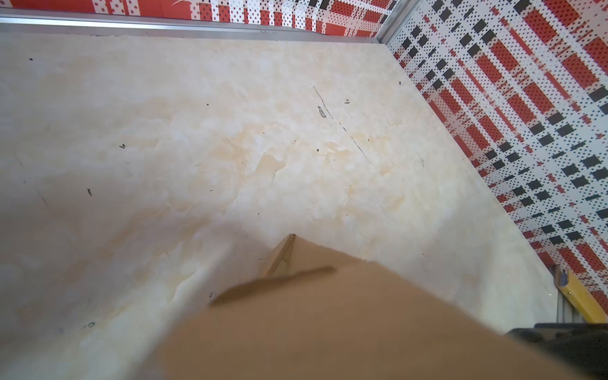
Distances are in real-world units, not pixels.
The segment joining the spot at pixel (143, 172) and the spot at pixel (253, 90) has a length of 0.177 m.
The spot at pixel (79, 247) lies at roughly 0.184 m from the camera.
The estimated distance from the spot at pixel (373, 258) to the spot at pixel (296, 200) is 0.124 m.
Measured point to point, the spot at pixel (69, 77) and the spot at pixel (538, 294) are 0.800 m apart.
